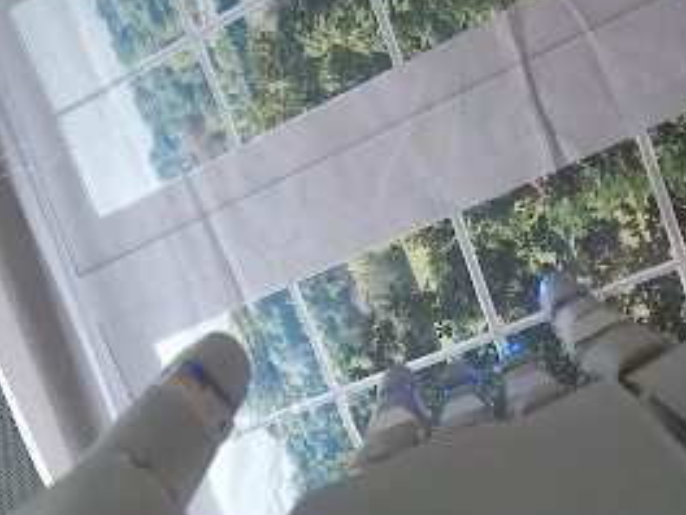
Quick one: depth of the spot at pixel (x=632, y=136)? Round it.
Depth: 21 inches.
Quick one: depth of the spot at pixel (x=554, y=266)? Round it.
Depth: 22 inches.
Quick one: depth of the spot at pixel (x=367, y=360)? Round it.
Depth: 25 inches.
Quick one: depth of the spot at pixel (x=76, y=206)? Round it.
Depth: 29 inches.
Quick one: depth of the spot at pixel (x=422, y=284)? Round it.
Depth: 24 inches.
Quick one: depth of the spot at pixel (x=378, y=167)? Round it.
Depth: 24 inches.
